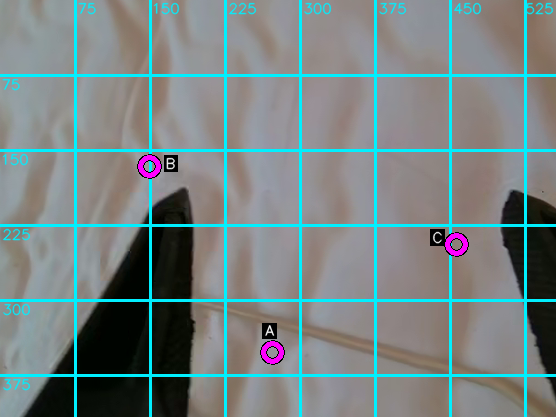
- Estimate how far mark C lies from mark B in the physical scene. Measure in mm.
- 172 millimetres.
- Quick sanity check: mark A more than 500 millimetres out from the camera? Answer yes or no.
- No.
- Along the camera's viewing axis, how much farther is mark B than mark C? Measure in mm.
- 105 millimetres.
